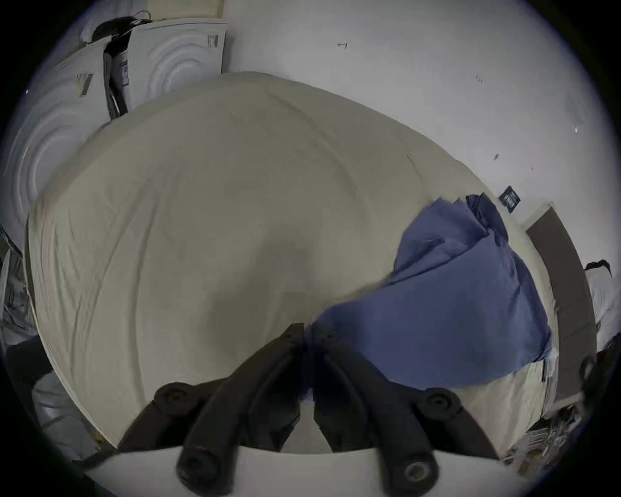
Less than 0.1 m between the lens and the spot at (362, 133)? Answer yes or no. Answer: No
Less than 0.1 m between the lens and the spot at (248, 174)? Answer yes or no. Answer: No
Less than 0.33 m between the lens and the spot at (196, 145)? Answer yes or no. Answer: Yes
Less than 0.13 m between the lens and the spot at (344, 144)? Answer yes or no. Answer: No
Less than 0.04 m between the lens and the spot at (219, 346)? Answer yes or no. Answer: No
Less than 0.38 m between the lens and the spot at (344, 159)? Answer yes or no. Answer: Yes
